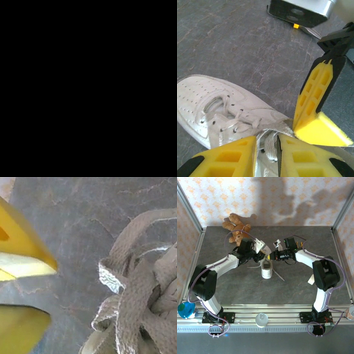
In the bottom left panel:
I need to know: is the spot at column 146, row 324 over 200 mm from the camera? Reply YES or NO.

NO.

What's the depth of the spot at column 39, row 337 in this frame? I need it in mm.

93 mm.

Depth of the spot at column 101, row 319 from the viewer? I need it in mm.

105 mm.

camera to the spot at column 117, row 203 distance pls
I need it in mm.

307 mm.

From the camera, how far is the spot at column 45, row 211? I need it in mm.

457 mm.

I want the one farther from the camera, the spot at column 106, row 324 or the spot at column 42, row 351.

The spot at column 42, row 351.

Can you estimate how far the spot at column 146, row 324 is from the spot at column 42, row 351? I need it in mm.

327 mm.

